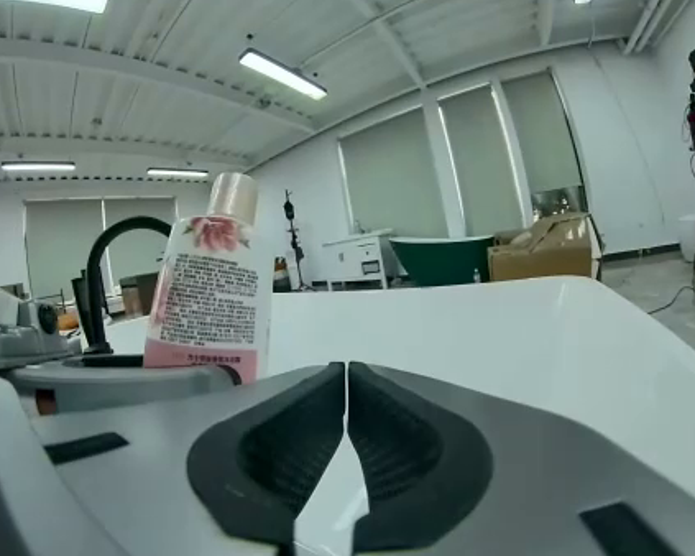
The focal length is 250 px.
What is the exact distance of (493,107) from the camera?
2.55m

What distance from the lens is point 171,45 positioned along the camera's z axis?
141.2 centimetres

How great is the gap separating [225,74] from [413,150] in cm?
271.9

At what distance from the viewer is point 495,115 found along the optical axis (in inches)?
101.20

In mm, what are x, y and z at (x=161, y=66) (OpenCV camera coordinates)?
(-1952, -2099, 1619)

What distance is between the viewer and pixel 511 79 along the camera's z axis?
7.451 ft

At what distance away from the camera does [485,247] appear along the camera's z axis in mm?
2530

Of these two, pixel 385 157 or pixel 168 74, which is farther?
pixel 385 157

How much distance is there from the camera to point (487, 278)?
264.2 cm

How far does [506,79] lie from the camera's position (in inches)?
90.39

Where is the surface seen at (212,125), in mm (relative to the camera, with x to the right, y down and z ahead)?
(-2109, -2288, 3087)

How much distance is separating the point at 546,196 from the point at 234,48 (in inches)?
158.36

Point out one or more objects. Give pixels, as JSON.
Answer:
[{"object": "bottle", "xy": [206, 295]}]

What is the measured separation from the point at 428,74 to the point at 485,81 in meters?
0.81

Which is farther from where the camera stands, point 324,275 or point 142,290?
point 324,275

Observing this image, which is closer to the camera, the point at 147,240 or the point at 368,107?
the point at 368,107

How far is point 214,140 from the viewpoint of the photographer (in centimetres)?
356.6

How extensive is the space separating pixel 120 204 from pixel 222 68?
404.5cm
